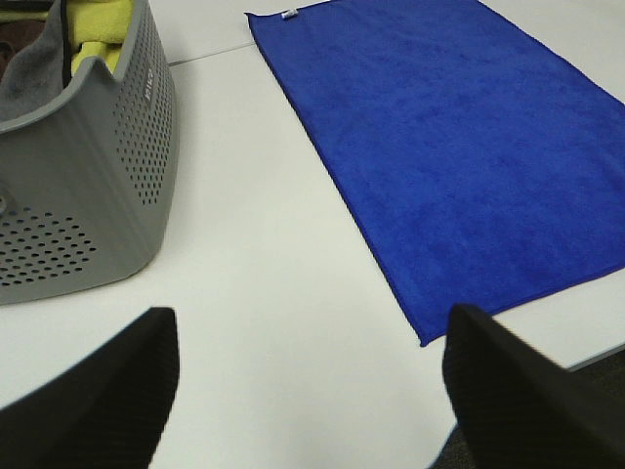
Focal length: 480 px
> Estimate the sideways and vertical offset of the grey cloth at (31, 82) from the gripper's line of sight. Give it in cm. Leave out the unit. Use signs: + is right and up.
[-25.4, +2.5]
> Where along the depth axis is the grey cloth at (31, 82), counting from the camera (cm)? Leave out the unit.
45.3
